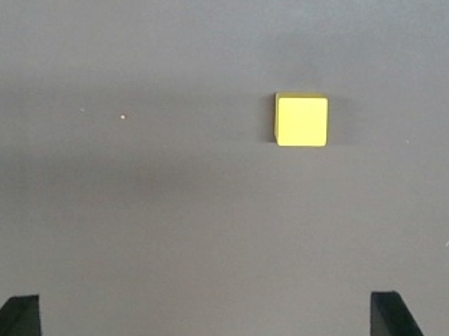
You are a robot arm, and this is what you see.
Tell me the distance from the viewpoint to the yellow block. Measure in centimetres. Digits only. 56.3
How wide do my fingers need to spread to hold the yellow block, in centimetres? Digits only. 5.2
